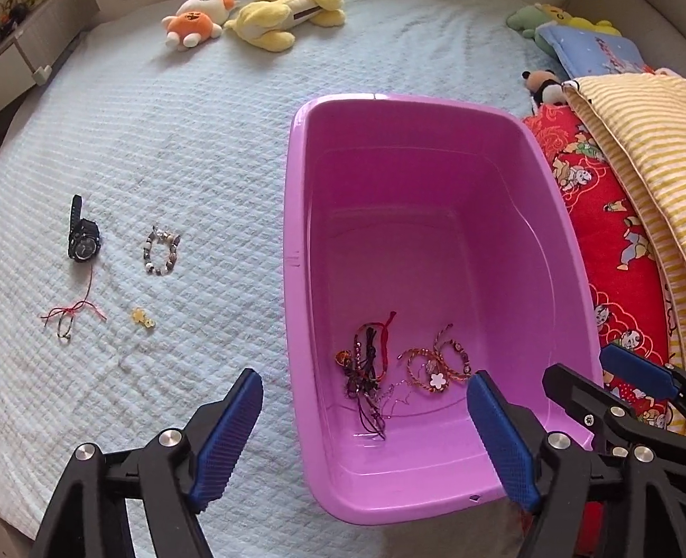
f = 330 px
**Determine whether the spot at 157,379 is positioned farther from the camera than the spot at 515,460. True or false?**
True.

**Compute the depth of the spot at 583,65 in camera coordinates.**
Roughly 17.7 in.

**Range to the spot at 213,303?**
Roughly 15.5 in.

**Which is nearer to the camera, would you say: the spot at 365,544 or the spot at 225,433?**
The spot at 225,433.

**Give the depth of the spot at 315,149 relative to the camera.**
Roughly 11.6 in.

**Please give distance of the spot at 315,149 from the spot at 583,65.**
Roughly 26.5 in.

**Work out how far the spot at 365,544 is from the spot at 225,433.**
Roughly 14.3 in.

